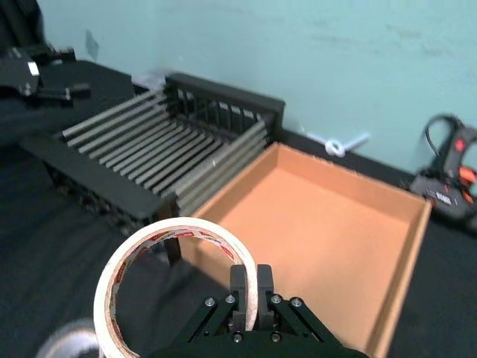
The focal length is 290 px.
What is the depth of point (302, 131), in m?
0.50
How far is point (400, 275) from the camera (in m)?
0.27
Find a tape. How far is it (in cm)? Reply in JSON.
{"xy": [171, 279], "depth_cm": 29.6}
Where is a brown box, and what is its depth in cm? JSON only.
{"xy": [328, 216], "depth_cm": 35.9}
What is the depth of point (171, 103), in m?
0.50
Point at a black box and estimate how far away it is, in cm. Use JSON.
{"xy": [153, 153], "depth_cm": 44.5}
